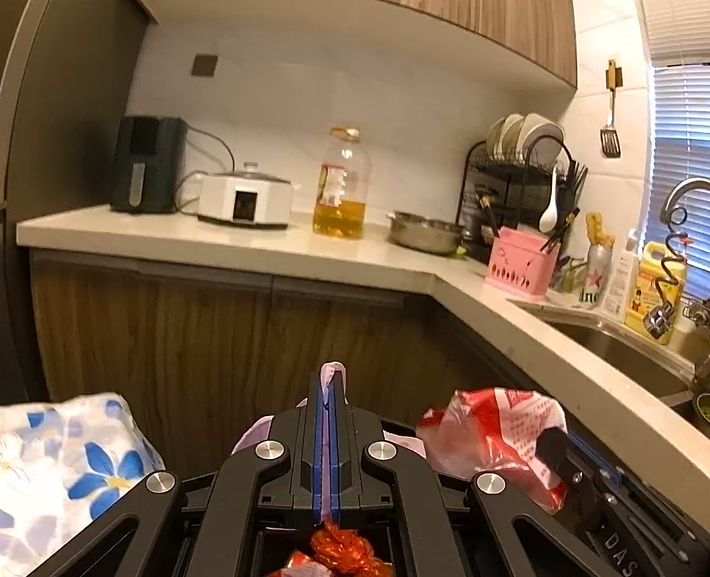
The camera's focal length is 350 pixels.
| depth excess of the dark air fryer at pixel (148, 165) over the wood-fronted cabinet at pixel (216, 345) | 113mm |
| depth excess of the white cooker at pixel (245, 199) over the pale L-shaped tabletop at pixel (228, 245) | 210mm |
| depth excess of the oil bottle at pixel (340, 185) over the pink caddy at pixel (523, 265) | 287mm |
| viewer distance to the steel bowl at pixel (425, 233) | 1080mm |
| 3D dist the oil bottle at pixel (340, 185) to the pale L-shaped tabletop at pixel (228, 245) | 462mm |
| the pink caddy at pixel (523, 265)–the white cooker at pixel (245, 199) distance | 692mm |
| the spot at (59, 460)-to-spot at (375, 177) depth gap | 1005mm |
